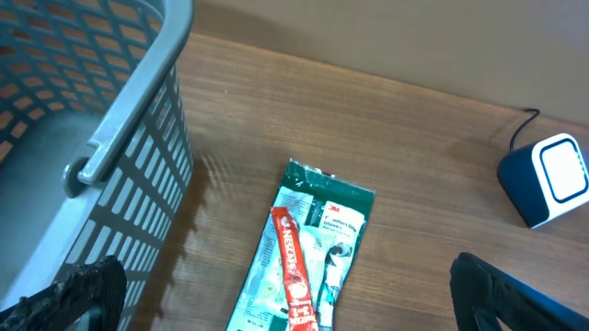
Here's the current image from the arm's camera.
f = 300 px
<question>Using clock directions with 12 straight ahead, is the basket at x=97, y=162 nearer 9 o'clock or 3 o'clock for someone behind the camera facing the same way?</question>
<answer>9 o'clock</answer>
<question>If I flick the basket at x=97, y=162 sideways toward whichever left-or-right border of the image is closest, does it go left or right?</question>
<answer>Left</answer>
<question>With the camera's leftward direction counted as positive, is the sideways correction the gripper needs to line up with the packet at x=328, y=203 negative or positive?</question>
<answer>Negative</answer>
